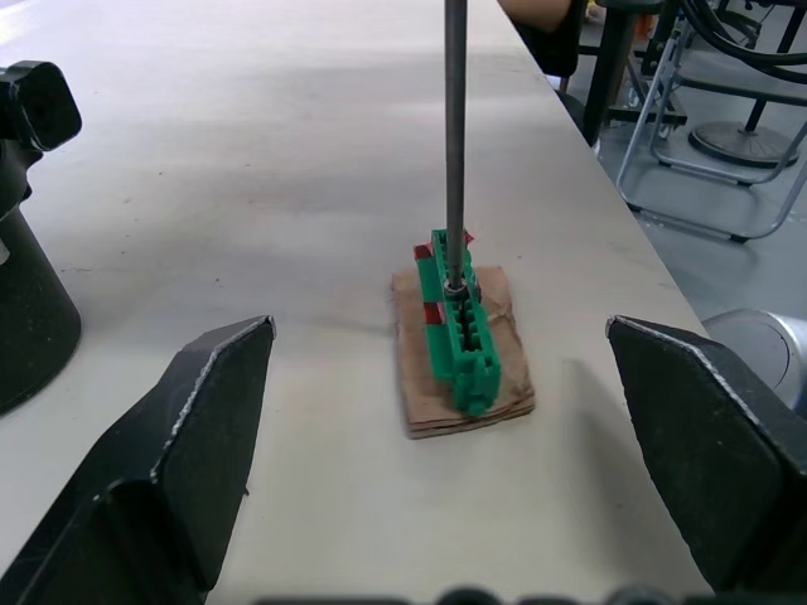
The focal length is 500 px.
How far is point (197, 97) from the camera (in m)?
0.239
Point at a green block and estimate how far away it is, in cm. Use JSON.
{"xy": [463, 356], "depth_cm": 10.0}
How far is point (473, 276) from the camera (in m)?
0.116
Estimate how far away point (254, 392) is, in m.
0.090
